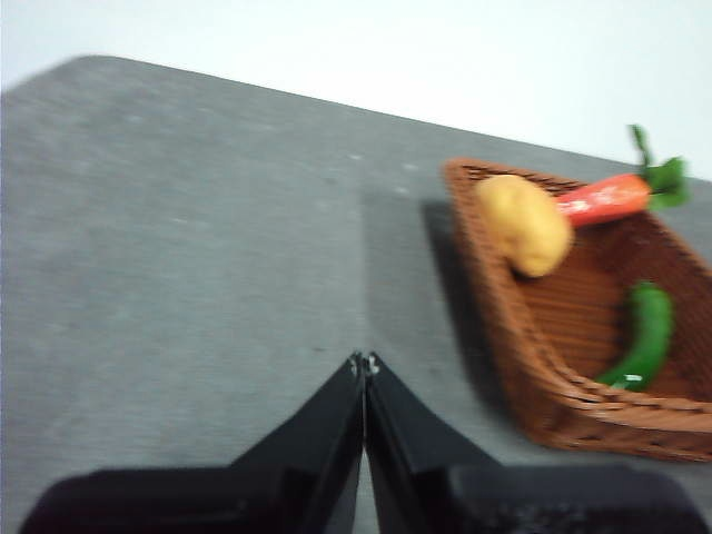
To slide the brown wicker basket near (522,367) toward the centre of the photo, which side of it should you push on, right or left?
Right
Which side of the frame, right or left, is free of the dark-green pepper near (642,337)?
Left
